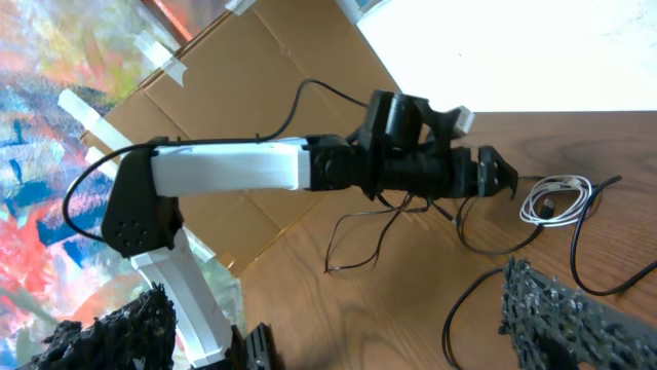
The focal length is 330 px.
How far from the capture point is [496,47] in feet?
2.18

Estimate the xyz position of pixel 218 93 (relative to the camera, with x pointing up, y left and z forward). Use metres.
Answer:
(0.257, 0.306, 0.947)

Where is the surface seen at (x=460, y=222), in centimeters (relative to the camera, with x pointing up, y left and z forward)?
(-7.0, -24.2, 59.7)

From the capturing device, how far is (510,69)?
0.67 metres

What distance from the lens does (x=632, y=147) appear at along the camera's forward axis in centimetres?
48.1

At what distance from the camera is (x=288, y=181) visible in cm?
39.0

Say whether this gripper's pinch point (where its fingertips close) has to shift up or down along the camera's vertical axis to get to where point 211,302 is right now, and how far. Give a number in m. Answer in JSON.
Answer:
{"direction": "down", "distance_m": 0.127}

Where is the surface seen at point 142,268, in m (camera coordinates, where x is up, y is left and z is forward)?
(-0.099, 0.213, 0.384)

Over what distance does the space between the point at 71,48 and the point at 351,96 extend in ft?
2.49

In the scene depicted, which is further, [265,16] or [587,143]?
[265,16]

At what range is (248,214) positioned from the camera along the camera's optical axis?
104.8cm

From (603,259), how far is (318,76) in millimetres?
825

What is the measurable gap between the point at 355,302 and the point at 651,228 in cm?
43.3

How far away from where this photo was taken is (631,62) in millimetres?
483

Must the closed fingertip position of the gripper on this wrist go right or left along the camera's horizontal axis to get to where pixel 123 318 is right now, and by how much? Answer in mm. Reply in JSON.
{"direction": "left", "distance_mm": 46}

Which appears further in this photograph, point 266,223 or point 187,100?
point 266,223

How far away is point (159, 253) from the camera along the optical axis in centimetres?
38.1

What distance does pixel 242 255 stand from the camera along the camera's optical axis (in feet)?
3.52

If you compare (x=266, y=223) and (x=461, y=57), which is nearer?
(x=461, y=57)

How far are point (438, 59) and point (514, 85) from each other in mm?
211

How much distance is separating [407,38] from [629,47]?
502 mm

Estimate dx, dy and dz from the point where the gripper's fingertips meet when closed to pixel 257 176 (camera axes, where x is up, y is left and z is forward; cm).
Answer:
(4.3, 7.8, 28.6)

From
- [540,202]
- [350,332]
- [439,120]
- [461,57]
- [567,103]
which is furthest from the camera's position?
[461,57]

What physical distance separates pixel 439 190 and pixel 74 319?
1116 mm

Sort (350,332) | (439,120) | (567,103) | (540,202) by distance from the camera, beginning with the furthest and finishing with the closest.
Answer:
(567,103) > (350,332) > (540,202) > (439,120)

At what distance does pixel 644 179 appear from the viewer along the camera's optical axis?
436mm

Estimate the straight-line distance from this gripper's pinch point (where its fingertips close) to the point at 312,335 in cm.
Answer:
59.0
